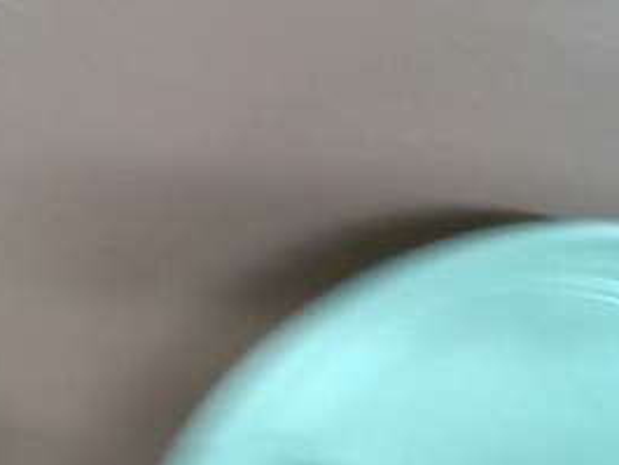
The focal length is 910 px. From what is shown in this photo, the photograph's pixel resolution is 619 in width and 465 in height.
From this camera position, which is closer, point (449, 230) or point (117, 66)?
point (117, 66)

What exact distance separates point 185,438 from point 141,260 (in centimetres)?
4.6

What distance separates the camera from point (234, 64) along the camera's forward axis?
7.99 inches

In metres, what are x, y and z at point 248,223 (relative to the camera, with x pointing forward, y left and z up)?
(0.211, 0.015, 0.002)

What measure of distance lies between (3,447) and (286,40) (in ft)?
0.39

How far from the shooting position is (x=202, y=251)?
210mm

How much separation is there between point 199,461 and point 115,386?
3.1cm

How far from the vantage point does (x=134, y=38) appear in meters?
0.20

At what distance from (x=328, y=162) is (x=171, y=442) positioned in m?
0.08

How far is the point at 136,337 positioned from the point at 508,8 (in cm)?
11.4

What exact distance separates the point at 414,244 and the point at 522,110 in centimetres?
3.9

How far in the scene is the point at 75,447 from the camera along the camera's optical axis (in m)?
0.21

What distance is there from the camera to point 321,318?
0.19 meters

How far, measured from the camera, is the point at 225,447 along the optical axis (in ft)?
0.65

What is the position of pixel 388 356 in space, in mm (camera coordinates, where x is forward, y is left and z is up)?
(214, -18, -29)

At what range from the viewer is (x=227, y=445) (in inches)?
7.88

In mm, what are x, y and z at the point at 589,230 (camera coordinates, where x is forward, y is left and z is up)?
(201, -60, 0)

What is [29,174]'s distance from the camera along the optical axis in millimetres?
200

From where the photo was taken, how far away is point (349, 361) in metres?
0.21
